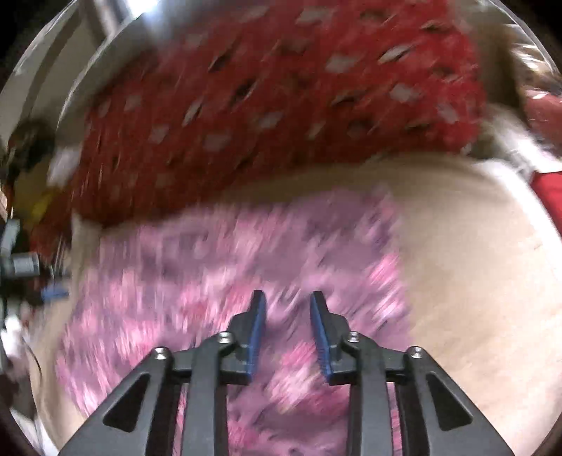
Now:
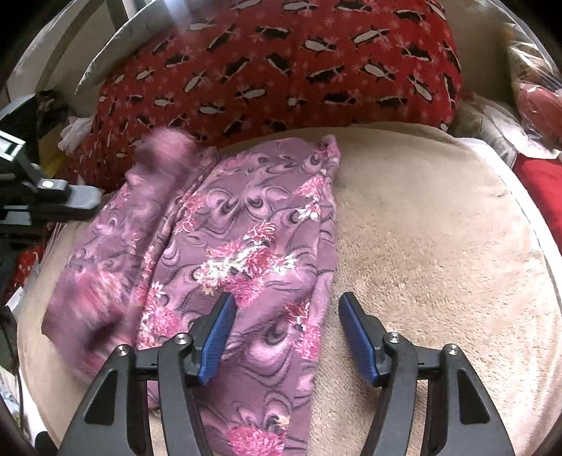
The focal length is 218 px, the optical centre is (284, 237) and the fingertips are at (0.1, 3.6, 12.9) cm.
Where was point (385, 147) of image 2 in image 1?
[425, 192]
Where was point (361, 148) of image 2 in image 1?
[403, 194]
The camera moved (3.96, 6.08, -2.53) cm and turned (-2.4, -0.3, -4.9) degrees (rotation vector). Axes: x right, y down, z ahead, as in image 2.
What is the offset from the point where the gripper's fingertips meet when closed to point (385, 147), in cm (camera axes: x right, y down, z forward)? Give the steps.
In image 1: (425, 192)
Lens distortion: too large to triangulate
Depth ≈ 20.0 cm
Right of the camera ≈ 10.9 cm
Down from the camera ≈ -9.7 cm
From the fingertips = (right, down, depth) - fingertips = (10.9, -9.7, 20.0) - (0.1, 3.6, 12.9) = (10.8, -13.3, 7.1) cm
Between the fingers? no
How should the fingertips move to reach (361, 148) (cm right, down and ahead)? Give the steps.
In image 1: (403, 194)
Lens distortion: too large to triangulate
Depth ≈ 20.9 cm
Right of the camera ≈ 8.3 cm
Down from the camera ≈ -9.6 cm
From the fingertips = (right, down, depth) - fingertips = (8.3, -9.6, 20.9) - (0.1, 3.6, 12.9) = (8.2, -13.2, 8.0) cm
Between the fingers? no
